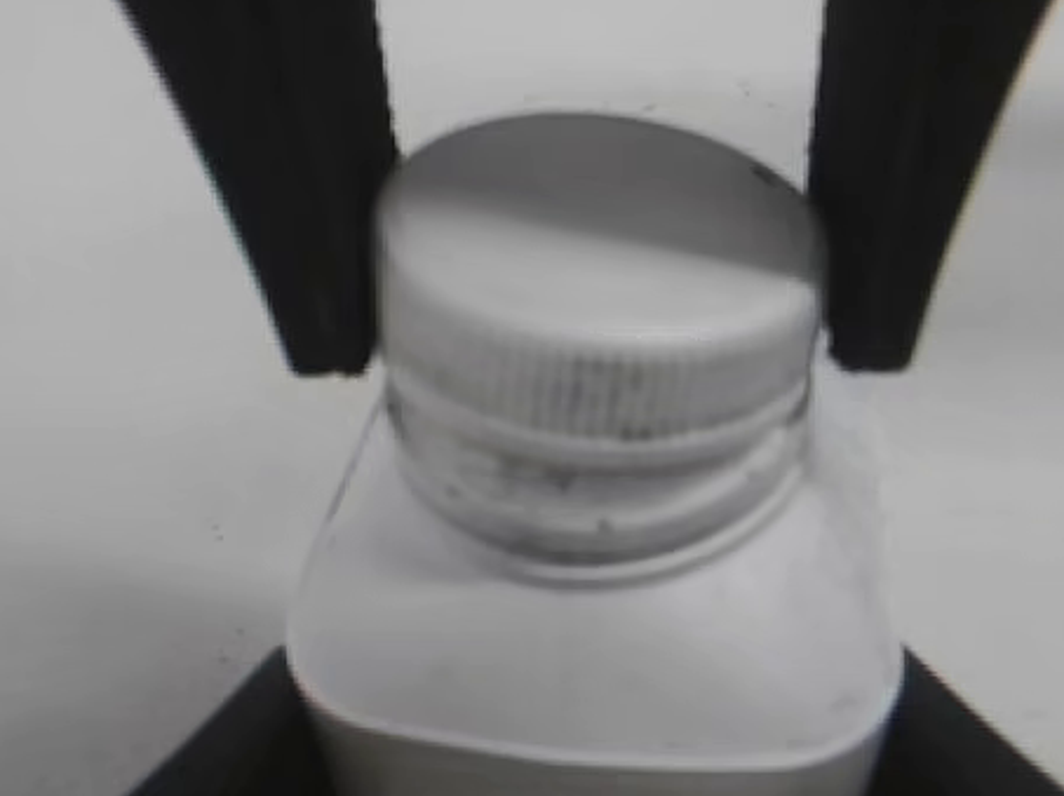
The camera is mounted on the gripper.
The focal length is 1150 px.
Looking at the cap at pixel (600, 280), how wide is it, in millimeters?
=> 32 millimeters
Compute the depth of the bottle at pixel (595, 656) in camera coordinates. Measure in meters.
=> 0.090 meters
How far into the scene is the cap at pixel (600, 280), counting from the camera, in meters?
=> 0.082 meters
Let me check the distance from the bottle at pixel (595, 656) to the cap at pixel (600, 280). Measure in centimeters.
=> 3.0 centimeters
